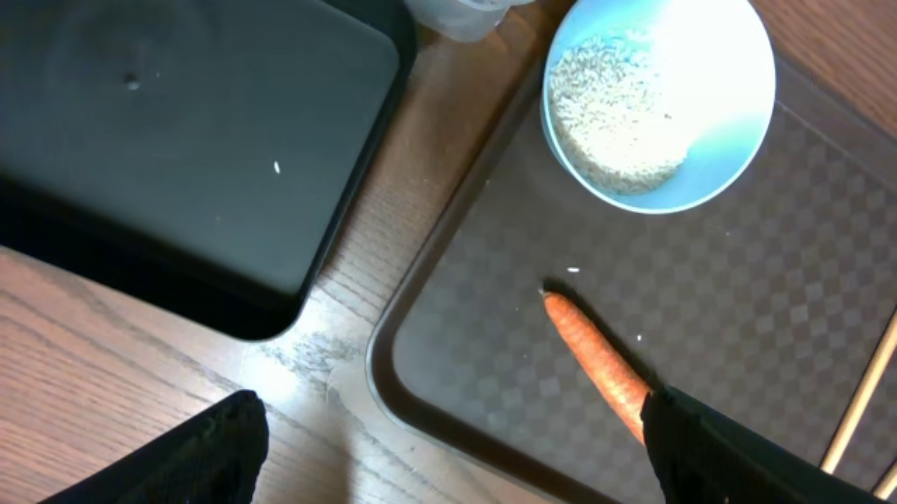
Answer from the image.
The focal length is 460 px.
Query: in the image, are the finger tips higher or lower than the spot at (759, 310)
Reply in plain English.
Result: The finger tips are lower in the image.
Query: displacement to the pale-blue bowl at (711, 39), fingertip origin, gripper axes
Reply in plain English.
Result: The displacement from the fingertips to the pale-blue bowl at (711, 39) in the end-effector frame is 0.138 m to the right, 0.069 m up and 0.196 m forward.
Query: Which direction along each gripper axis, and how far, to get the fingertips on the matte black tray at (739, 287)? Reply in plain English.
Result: The hand-frame displacement from the fingertips to the matte black tray at (739, 287) is 0.185 m to the right, 0.076 m down and 0.182 m forward.
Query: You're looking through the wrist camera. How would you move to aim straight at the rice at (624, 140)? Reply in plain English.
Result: Centering the claw on the rice at (624, 140) means moving it 0.097 m to the right and 0.017 m up.
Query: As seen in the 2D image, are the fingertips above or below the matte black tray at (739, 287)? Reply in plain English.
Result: The fingertips appear below the matte black tray at (739, 287) in the 2D image.
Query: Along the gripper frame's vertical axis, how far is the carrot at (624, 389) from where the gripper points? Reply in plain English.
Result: For the arm to point straight at the carrot at (624, 389), its up/down shift in gripper coordinates is 0.119 m down.
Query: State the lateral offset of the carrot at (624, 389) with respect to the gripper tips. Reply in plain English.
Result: Compared with the fingertips, the carrot at (624, 389) sits off to the side by 0.102 m to the right.
